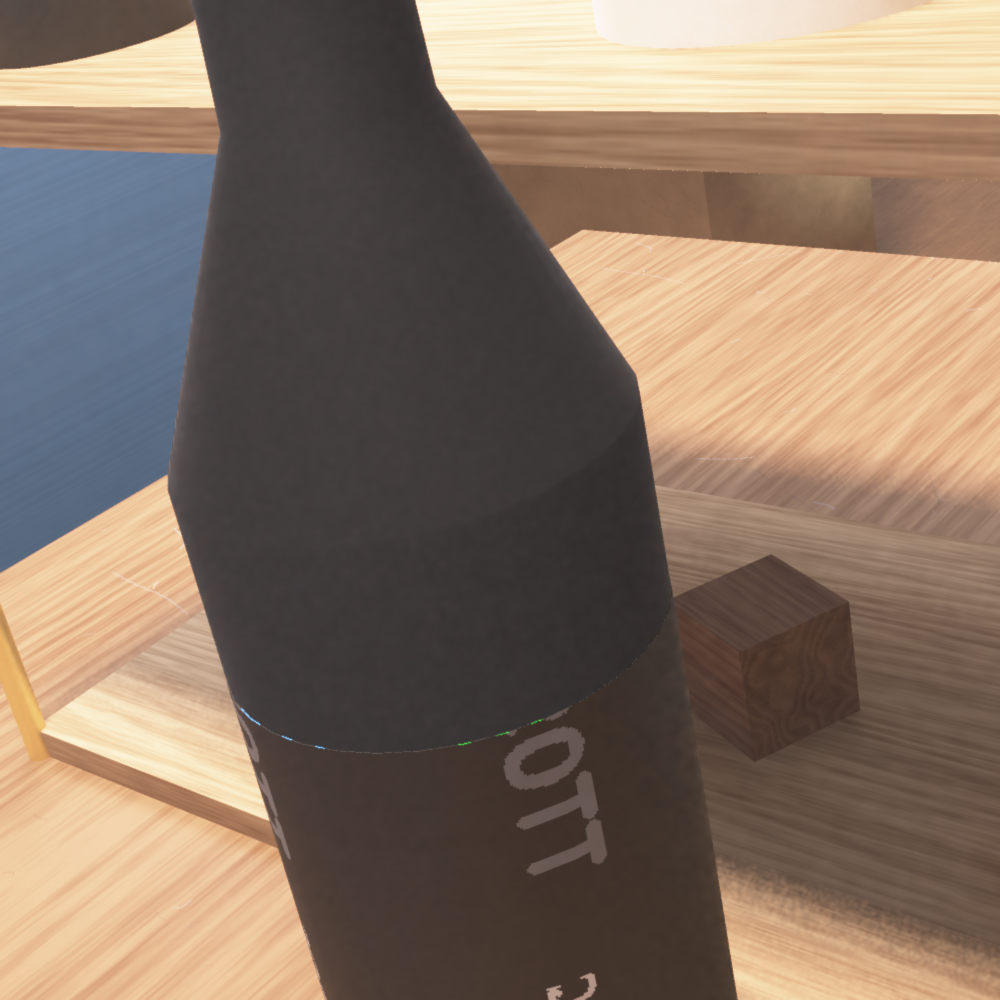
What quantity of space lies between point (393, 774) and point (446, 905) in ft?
0.09

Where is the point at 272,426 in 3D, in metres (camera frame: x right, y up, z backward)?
(-0.032, 0.010, -0.232)

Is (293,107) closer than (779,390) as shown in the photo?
Yes

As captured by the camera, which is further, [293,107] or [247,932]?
[247,932]

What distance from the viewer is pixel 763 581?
0.47 metres

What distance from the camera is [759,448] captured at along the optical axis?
64.7 cm

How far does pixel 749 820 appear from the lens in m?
0.43

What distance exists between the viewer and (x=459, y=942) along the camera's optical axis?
26.3 cm

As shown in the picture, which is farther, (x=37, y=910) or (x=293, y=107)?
(x=37, y=910)

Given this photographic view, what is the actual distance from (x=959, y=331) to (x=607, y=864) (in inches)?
19.66

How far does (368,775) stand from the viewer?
0.820 ft

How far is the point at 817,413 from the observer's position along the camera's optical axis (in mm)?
665

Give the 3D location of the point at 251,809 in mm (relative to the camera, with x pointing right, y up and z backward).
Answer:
(-72, -90, -480)

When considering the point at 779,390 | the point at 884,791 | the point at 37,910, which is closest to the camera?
the point at 884,791

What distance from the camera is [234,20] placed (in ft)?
0.73

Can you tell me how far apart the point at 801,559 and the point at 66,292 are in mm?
403

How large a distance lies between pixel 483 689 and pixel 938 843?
21.3cm

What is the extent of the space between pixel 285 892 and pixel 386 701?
0.774 ft

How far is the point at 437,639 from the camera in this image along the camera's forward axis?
0.777 ft

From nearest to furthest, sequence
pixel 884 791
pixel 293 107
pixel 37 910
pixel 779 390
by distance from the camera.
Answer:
pixel 293 107 < pixel 884 791 < pixel 37 910 < pixel 779 390

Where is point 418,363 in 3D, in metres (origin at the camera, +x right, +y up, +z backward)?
(-0.011, 0.019, -0.228)

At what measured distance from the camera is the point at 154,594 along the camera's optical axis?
2.075 feet

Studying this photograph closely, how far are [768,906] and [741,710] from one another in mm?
63
